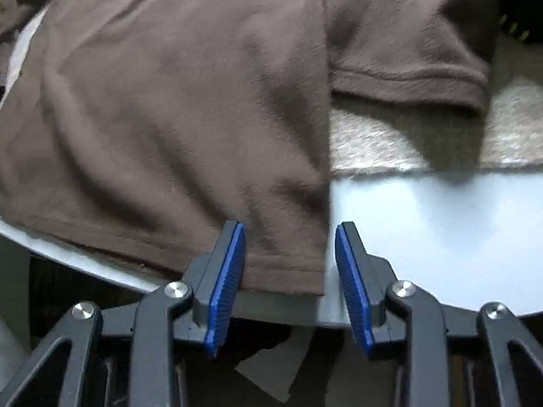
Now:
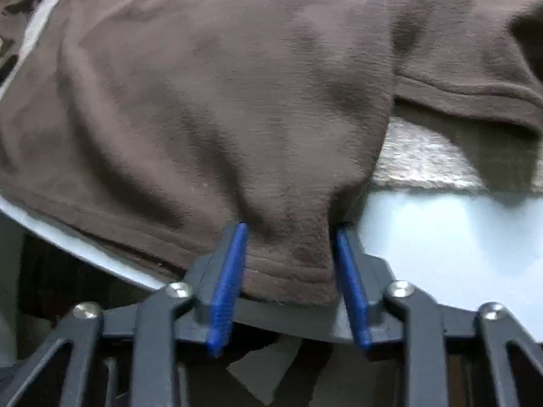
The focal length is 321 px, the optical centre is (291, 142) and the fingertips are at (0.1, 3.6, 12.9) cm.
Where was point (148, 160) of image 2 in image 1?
[125, 172]
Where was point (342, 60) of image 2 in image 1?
[282, 64]
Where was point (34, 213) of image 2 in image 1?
[32, 233]
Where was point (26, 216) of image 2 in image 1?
[26, 236]
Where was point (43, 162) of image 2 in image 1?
[35, 185]
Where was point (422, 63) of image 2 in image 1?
[360, 56]
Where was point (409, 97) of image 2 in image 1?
[347, 90]
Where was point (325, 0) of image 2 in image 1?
[269, 7]
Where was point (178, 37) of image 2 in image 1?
[144, 56]
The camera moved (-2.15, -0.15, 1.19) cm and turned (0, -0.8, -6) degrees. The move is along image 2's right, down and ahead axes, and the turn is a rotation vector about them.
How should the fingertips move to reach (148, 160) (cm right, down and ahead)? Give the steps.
Match in image 1: (125, 172)
Lens distortion: too large to triangulate
Depth by eye ≈ 15.5 cm
Right of the camera ≈ -7.4 cm
Down from the camera ≈ 0.9 cm
From the fingertips = (right, down, depth) - fingertips = (-7.4, 0.9, 15.5) - (0.1, 3.6, 12.9) = (-7.5, -2.7, 2.6) cm
Is that point where the fingertips would close? no
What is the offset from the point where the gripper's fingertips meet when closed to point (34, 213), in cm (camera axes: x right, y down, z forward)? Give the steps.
Match in image 1: (32, 233)
Lens distortion: too large to triangulate
Depth by eye ≈ 18.4 cm
Right of the camera ≈ -19.9 cm
Down from the camera ≈ 5.5 cm
From the fingertips = (right, down, depth) - fingertips = (-19.9, 5.5, 18.4) - (0.1, 3.6, 12.9) = (-20.0, 1.9, 5.5) cm
Is that point where the fingertips would close? no
